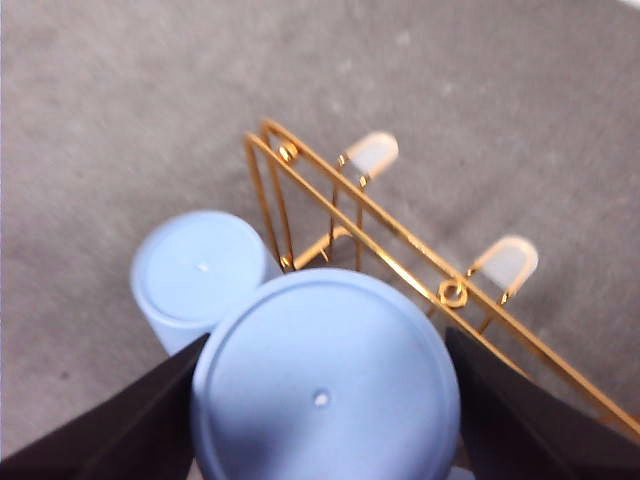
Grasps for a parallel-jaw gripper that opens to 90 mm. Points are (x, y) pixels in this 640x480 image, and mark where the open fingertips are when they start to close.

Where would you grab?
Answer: [[468, 261], [512, 321]]

